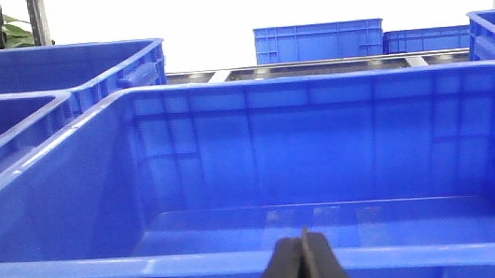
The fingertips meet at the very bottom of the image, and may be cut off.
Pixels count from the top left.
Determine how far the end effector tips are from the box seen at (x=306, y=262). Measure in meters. Approx. 0.020 meters
